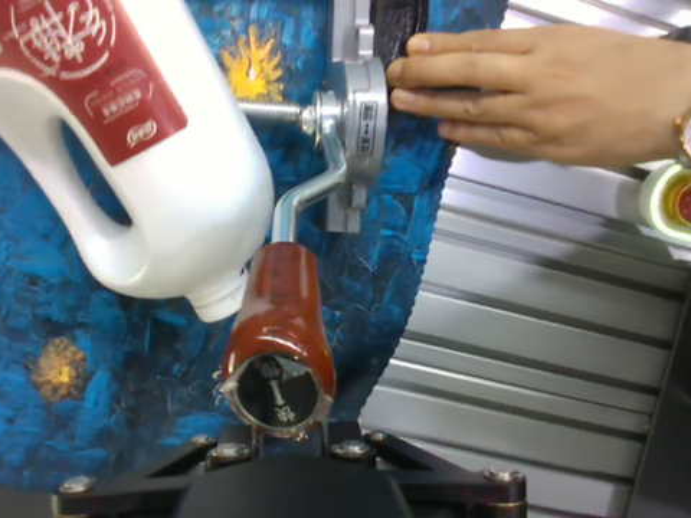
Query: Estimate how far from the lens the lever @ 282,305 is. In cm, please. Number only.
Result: 19.8
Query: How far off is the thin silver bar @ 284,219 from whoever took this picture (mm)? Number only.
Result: 313
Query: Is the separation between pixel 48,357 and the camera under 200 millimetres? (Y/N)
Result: N
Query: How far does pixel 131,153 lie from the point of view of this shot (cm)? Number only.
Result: 31.7
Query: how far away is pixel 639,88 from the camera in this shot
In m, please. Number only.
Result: 0.378
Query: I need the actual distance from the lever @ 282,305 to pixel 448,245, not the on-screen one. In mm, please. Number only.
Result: 299
